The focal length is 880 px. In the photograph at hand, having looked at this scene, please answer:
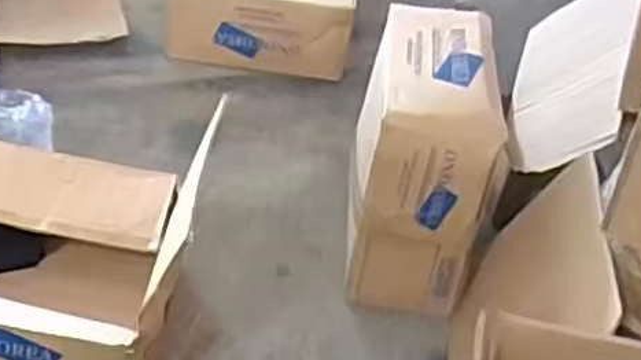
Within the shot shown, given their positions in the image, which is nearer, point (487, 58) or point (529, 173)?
point (487, 58)

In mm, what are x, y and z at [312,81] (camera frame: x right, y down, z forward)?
(-17, -177, 1618)

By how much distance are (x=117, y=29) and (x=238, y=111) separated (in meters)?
0.291

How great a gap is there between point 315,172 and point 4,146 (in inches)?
19.37

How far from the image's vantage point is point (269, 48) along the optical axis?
1.603 m

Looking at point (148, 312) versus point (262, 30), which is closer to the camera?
point (148, 312)

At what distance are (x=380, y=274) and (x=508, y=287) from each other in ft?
0.506

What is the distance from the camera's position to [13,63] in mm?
1519

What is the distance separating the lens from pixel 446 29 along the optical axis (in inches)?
47.18

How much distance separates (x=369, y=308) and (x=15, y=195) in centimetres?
47.6

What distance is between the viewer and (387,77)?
1.106m

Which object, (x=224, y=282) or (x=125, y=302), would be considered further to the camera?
(x=224, y=282)

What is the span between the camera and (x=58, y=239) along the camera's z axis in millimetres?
1034

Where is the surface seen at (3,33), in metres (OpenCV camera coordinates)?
(-0.577, -0.267, 1.570)

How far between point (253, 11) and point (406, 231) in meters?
0.661

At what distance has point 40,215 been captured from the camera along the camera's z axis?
1.029 metres

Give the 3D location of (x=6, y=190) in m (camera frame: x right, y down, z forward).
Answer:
(-0.382, 0.012, 1.039)

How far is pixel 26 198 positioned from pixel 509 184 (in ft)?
2.297

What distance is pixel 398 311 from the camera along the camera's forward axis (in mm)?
1180

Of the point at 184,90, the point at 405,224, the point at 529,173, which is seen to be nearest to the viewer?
the point at 405,224

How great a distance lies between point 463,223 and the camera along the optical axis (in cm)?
107.6

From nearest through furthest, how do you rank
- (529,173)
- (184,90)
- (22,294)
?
(22,294) < (529,173) < (184,90)

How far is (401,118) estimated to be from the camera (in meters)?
1.015
